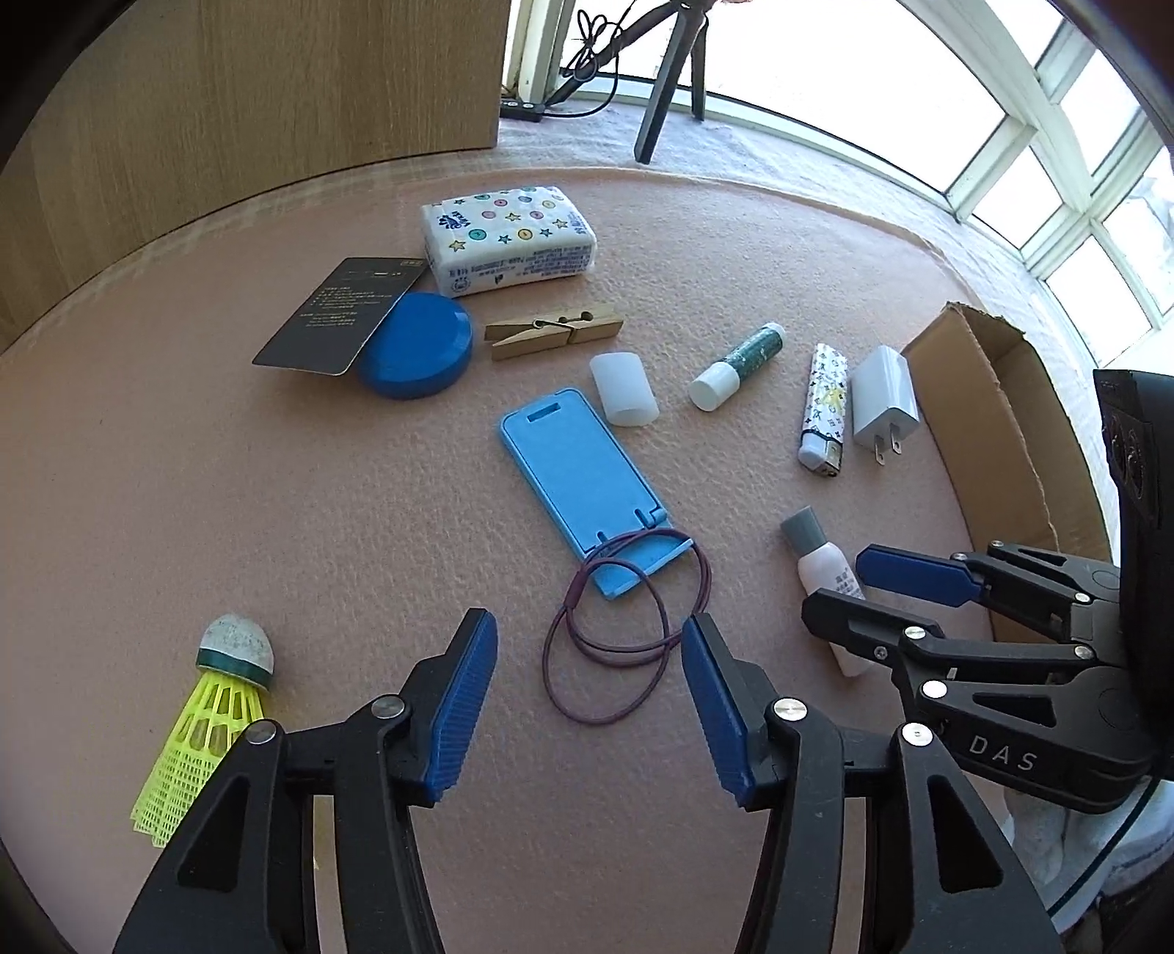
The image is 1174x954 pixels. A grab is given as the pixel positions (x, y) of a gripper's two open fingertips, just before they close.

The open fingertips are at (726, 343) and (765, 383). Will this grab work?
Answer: Yes

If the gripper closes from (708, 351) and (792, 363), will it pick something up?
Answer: No

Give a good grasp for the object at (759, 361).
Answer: [[712, 343], [765, 394]]

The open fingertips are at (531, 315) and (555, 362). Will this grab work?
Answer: Yes

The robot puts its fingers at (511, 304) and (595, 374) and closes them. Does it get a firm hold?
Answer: No

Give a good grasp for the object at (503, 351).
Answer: [[542, 309], [569, 365]]

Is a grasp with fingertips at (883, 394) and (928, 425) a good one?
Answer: No

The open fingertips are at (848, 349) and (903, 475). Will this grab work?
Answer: Yes

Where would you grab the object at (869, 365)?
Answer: [[841, 387], [904, 448]]

